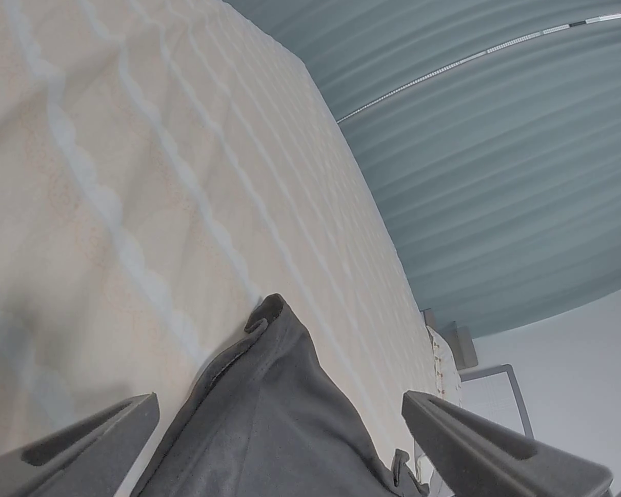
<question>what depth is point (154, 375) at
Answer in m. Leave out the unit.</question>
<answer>0.110</answer>
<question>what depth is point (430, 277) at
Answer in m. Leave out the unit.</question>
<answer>1.592</answer>
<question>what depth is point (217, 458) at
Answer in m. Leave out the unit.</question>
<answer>0.112</answer>
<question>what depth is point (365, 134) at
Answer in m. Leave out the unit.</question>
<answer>1.301</answer>
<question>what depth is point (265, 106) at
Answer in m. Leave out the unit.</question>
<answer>0.385</answer>
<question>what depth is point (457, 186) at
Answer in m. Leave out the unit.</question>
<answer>1.319</answer>
